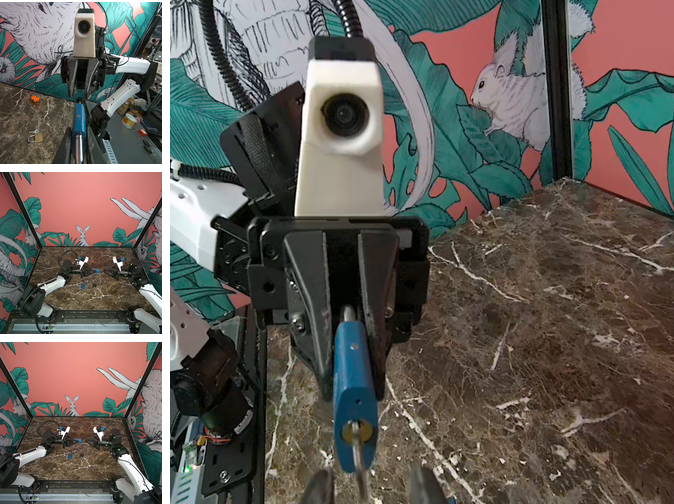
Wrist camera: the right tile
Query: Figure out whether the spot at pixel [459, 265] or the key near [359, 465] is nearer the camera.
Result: It looks like the key near [359, 465] is nearer.
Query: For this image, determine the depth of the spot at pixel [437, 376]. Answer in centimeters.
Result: Close to 51.6 cm.
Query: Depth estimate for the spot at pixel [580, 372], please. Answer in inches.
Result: Looks like 18.8 in.
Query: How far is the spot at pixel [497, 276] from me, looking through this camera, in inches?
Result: 26.1 in or so.
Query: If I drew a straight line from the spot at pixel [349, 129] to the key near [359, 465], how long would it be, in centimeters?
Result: roughly 12.6 cm
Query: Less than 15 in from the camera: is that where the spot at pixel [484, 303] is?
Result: no
